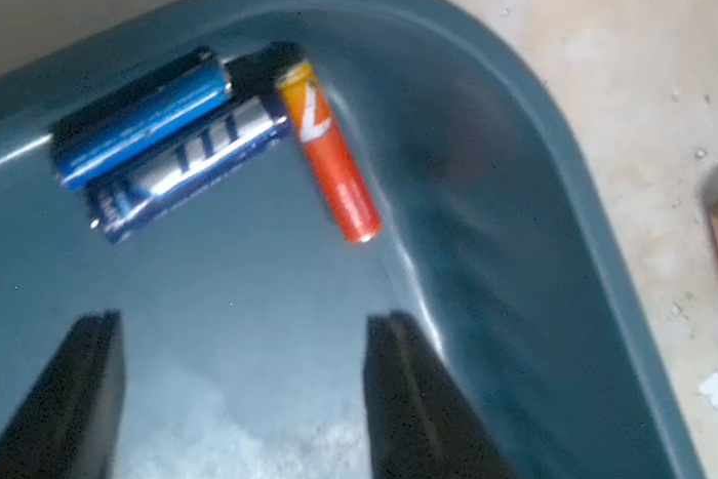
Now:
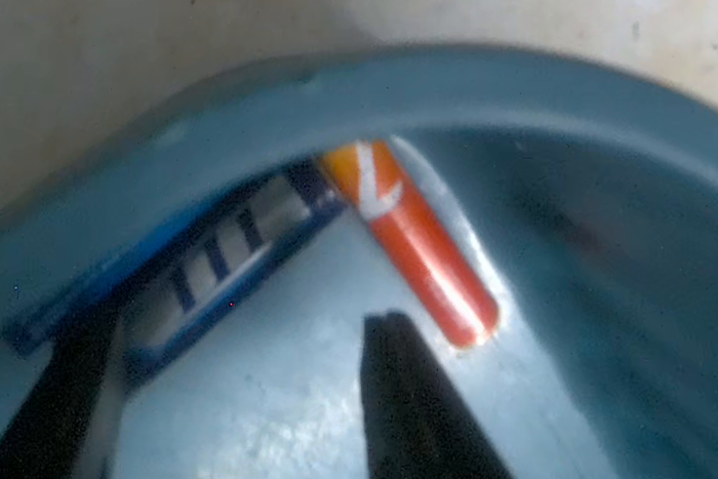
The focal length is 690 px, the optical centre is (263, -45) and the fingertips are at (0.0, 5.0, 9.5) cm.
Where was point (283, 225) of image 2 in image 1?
[253, 132]
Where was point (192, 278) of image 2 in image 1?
[189, 152]
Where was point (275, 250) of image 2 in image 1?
[245, 149]
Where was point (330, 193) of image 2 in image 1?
[284, 117]
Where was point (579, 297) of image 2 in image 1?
[437, 228]
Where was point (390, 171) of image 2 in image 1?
[323, 111]
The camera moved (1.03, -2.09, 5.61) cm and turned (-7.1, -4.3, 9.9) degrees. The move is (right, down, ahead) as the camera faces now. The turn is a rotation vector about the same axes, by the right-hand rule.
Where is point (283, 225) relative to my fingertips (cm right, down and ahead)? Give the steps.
In image 1: (253, 132)
Lens distortion: small
Corrected for the turn = (253, 132) rotated by (7.1, 4.3, -9.9) degrees = (327, 39)
Disparity in y = 39 - 225 = -186 px
Pixels from centre = 39 - (-45) = 84 px
Depth = (focal length * move down - pixels from centre * move ahead) / disparity = (690 * (-2.09) - 84 * 5.61) / (-186) = (-1442.1 - 471.24) / (-186) = -1913.34 / (-186) = 10.3 cm
Right of the camera ≈ 0.3 cm
Down from the camera ≈ 3.8 cm
From the fingertips = (right, down, depth) - fingertips = (0.3, 3.8, 10.3) - (0.0, 5.0, 9.5) = (0.3, -1.2, 0.8) cm
Between the fingers? maybe
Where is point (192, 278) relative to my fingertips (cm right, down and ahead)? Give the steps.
In image 1: (189, 152)
Lens distortion: small
Corrected for the turn = (189, 152) rotated by (7.1, 4.3, -9.9) degrees = (269, 67)
Disparity in y = 67 - 278 = -211 px
Pixels from centre = 67 - (-45) = 112 px
Depth = (focal length * move down - pixels from centre * move ahead) / disparity = (690 * (-2.09) - 112 * 5.61) / (-211) = (-1442.1 - 628.32) / (-211) = -2070.42 / (-211) = 9.8 cm
Right of the camera ≈ -1.0 cm
Down from the camera ≈ 4.3 cm
From the fingertips = (right, down, depth) - fingertips = (-1.0, 4.3, 9.8) - (0.0, 5.0, 9.5) = (-1.0, -0.7, 0.3) cm
Between the fingers? maybe
